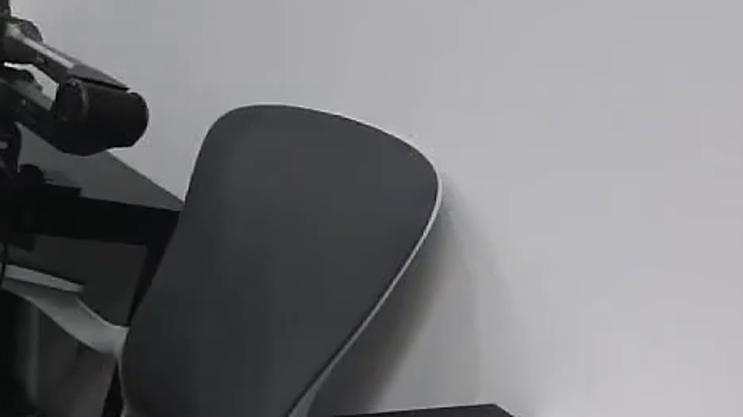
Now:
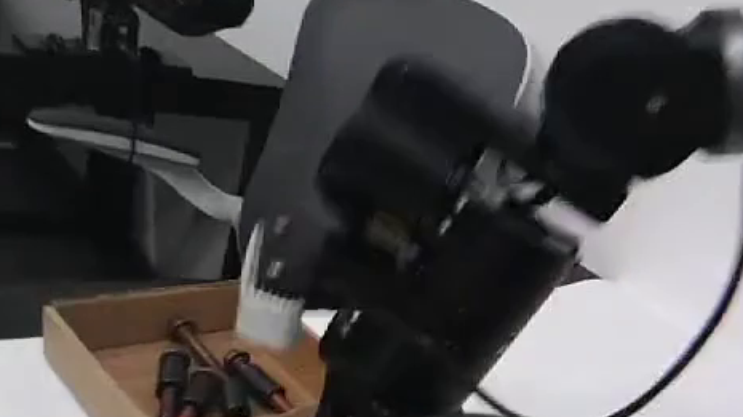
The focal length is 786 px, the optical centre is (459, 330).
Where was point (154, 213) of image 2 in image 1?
[38, 340]
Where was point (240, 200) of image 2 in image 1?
[125, 331]
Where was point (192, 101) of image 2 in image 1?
[78, 223]
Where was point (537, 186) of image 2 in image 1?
moved
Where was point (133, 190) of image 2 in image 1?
[15, 315]
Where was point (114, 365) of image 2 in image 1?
out of view
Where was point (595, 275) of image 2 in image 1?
out of view
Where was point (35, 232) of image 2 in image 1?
out of view
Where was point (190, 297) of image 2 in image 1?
out of view
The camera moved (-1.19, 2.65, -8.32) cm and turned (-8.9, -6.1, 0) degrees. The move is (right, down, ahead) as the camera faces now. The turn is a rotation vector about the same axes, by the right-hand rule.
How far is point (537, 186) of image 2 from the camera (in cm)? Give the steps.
Match in image 1: it moved, so can't triangulate
Depth ≈ 32.7 cm
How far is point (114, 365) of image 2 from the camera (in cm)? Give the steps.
Match in image 1: out of view, so can't triangulate
Depth ≈ 53.0 cm
